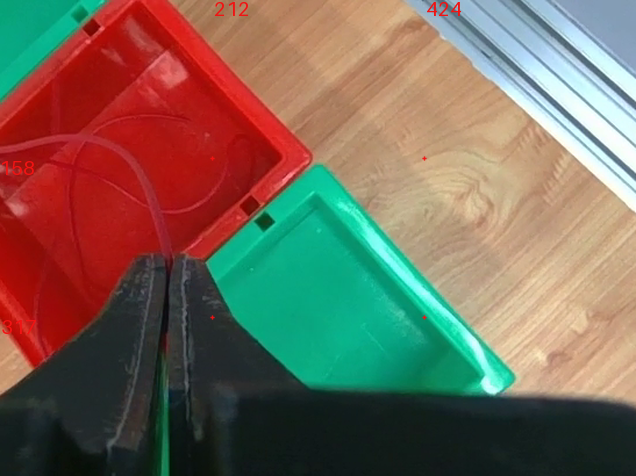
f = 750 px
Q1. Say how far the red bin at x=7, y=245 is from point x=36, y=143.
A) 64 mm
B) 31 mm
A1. A

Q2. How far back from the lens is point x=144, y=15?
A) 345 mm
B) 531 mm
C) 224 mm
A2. A

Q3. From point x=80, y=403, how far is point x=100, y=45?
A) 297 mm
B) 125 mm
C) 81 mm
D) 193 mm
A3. A

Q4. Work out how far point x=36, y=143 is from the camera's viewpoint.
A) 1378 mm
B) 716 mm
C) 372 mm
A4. C

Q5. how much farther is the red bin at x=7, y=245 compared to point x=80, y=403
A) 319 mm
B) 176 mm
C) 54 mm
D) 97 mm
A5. A

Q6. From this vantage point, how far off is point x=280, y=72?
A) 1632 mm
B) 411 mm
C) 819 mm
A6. B

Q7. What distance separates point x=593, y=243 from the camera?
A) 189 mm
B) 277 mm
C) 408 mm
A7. C

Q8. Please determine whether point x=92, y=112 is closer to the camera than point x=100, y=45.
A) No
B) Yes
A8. A

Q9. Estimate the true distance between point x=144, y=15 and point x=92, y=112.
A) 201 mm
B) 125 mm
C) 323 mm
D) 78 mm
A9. D

